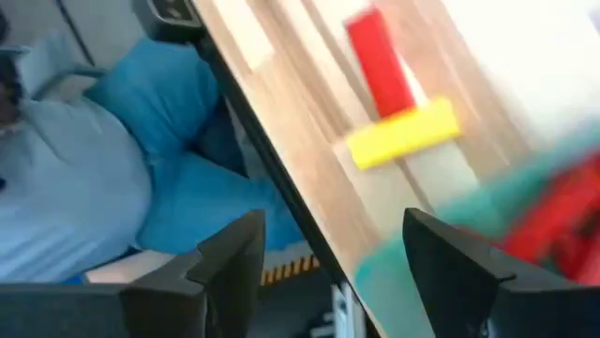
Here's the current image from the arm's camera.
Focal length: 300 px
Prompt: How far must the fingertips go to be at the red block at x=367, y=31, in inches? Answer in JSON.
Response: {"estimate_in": 6.3}

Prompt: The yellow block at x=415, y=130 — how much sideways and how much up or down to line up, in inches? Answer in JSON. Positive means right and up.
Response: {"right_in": 2.6, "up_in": 0.3}

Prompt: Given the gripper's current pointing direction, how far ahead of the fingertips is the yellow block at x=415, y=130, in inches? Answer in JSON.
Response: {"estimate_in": 4.3}

